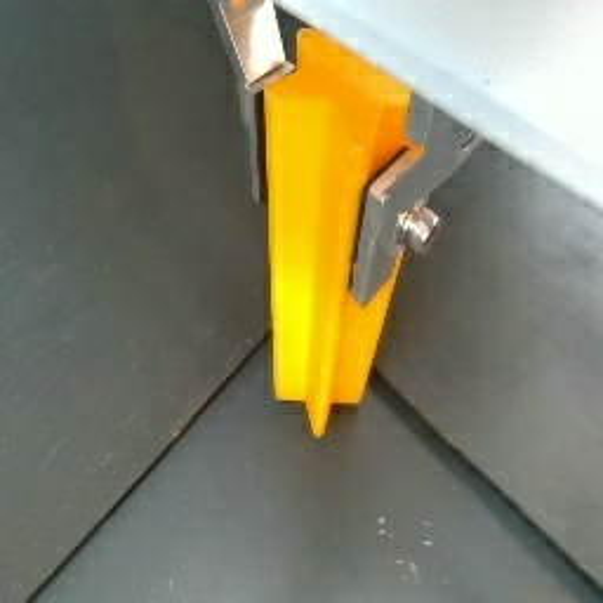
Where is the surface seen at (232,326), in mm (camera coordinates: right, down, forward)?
(-39, 10, 233)

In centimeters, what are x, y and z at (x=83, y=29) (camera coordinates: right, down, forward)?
(-10.5, -10.3, 18.2)

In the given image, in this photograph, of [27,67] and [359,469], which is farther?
[359,469]

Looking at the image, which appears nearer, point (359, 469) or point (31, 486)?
point (31, 486)

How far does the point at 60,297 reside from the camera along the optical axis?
0.18 metres

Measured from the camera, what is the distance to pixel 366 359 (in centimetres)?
19.7

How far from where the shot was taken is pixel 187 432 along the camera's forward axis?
0.732 ft

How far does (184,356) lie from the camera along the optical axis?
21.7 cm

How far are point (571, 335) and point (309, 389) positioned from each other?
13.6cm

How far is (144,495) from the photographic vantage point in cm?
20.6

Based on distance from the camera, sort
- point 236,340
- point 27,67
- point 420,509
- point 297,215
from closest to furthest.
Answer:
point 297,215 < point 27,67 < point 420,509 < point 236,340

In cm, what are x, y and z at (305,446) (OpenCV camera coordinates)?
(0.6, 6.4, 22.0)

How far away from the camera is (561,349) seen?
18.6 cm

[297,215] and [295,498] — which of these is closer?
[297,215]

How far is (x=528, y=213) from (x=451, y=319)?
0.06 meters

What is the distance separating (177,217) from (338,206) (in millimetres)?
110

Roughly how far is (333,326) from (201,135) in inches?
4.68

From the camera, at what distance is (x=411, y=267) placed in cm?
22.3

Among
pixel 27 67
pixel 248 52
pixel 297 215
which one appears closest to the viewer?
pixel 248 52

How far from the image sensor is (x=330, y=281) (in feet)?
0.53

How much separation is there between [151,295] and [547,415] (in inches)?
8.51

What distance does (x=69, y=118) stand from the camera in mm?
180

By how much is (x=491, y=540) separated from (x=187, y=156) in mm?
233
